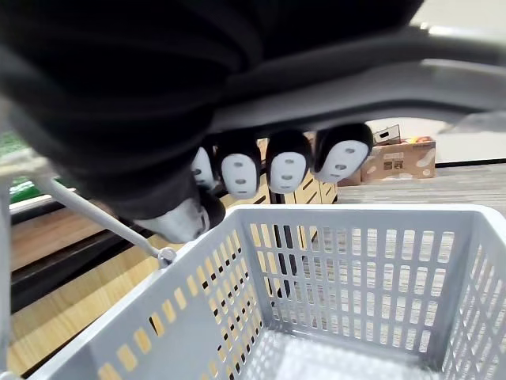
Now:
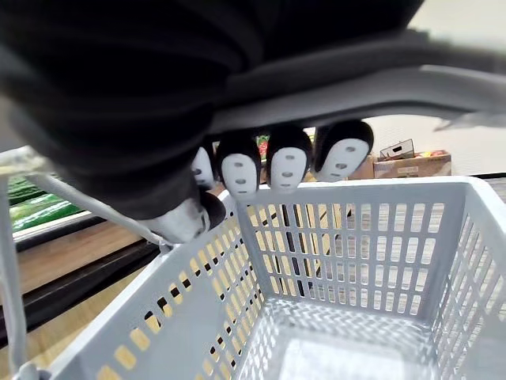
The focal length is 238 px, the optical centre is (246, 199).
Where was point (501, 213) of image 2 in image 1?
out of view
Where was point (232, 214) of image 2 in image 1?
hidden
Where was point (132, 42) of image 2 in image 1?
on the gripper
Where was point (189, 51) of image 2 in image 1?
on the gripper
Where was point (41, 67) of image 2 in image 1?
on the gripper
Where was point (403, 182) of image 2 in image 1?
moved
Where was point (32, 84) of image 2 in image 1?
on the gripper
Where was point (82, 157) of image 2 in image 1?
on the gripper
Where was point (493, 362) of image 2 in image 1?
out of view
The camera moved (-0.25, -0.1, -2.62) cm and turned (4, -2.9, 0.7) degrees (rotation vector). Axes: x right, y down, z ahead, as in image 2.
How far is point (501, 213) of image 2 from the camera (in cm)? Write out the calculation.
Same point in image 1: out of view, so can't triangulate
Depth ≈ 14.3 cm
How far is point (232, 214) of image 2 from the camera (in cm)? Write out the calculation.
Same point in image 1: hidden, so can't triangulate
Depth ≈ 30.5 cm
